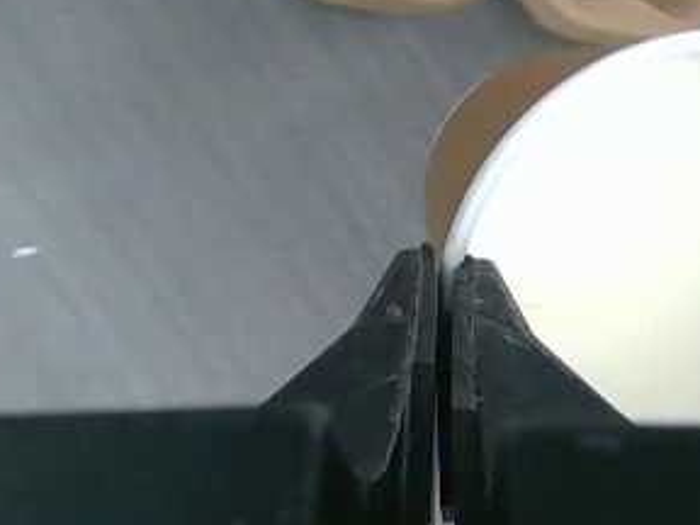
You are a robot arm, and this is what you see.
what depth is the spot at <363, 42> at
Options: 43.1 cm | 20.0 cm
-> 43.1 cm
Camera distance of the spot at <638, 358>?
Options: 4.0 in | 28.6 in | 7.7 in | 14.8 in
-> 7.7 in
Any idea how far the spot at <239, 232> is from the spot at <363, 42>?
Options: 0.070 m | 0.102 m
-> 0.102 m
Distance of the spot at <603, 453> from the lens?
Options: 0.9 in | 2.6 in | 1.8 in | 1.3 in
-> 1.3 in
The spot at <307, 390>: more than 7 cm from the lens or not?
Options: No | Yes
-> Yes
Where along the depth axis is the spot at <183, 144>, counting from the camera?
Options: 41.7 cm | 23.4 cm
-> 41.7 cm
